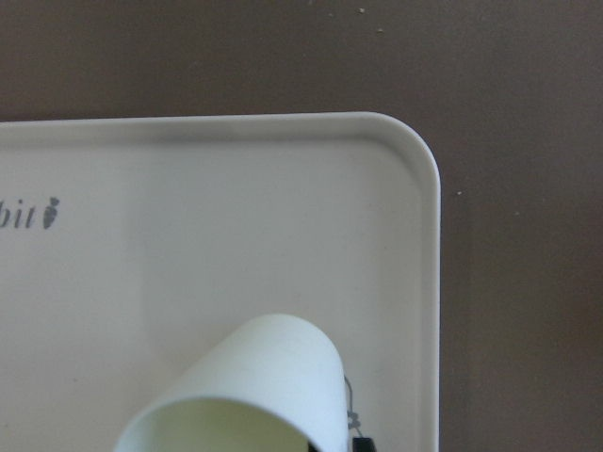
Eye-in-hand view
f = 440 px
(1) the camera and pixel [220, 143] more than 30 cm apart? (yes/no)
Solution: no
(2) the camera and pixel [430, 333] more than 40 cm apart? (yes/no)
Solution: no
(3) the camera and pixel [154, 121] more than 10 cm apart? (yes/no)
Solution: yes
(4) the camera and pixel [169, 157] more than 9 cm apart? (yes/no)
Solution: yes
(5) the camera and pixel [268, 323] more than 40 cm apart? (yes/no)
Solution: no
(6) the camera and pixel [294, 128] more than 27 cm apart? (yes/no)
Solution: no
